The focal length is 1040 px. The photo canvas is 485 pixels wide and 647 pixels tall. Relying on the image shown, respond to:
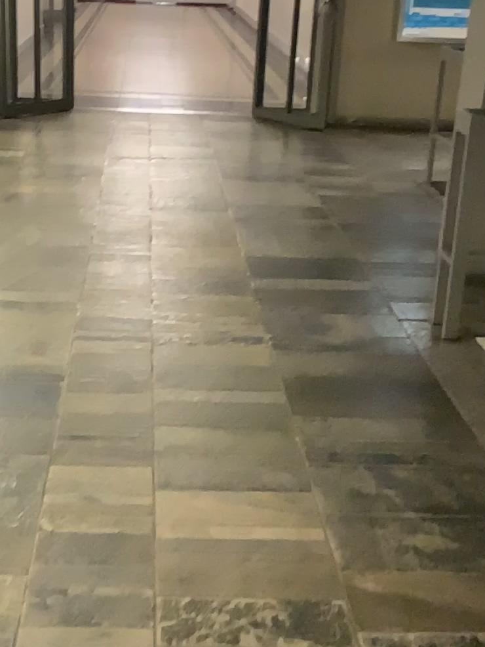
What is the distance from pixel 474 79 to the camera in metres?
4.67

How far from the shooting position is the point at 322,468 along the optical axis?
316cm

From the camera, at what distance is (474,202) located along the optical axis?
473 cm

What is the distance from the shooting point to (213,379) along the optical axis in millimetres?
3724

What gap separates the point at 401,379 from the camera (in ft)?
12.7

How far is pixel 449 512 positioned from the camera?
298 cm

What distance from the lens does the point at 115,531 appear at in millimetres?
2745

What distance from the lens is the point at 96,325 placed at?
4.15 m

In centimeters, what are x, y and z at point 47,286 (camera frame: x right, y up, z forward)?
(-86, 16, 455)

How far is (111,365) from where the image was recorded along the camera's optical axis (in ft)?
12.4
